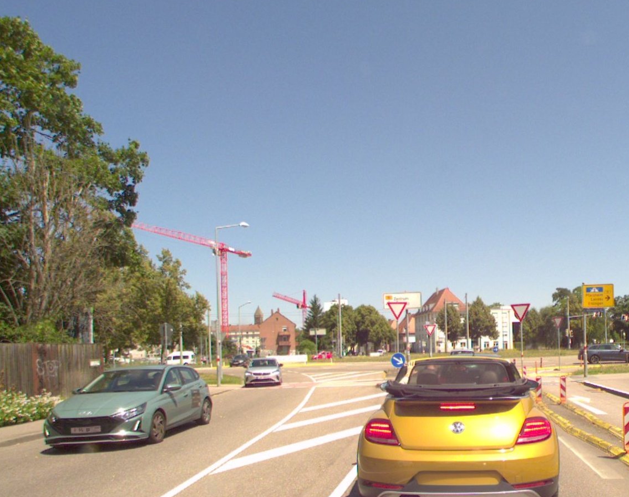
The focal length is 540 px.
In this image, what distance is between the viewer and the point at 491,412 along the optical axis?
4.19 meters

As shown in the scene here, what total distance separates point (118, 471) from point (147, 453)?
5.34 ft

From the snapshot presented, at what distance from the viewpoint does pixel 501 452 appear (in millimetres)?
3867

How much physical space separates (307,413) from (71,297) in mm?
9445

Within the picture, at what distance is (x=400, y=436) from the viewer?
4267 mm

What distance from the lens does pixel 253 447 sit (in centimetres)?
890

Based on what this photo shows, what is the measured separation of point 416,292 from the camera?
83.2 ft

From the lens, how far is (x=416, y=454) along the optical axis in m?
4.04

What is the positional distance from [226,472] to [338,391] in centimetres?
1368

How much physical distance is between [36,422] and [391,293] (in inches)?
586

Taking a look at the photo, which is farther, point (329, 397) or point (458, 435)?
point (329, 397)

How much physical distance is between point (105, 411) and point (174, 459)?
2.64 m

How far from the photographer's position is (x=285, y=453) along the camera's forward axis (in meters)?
8.13

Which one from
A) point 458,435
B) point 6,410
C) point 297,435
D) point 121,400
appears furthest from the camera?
point 6,410

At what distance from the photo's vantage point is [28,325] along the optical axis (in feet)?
62.6

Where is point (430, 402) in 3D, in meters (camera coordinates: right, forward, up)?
(1.00, 4.40, -1.28)

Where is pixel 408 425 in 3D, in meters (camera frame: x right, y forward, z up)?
(0.79, 4.33, -1.45)

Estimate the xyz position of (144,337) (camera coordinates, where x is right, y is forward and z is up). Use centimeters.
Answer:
(-1207, 4503, -691)

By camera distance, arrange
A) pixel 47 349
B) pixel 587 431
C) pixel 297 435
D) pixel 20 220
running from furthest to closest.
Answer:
pixel 20 220
pixel 47 349
pixel 297 435
pixel 587 431

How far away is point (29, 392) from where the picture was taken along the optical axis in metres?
17.2

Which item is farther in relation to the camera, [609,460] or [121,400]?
[121,400]

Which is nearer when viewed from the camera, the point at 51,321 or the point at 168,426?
the point at 168,426

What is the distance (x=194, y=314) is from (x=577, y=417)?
3209 cm
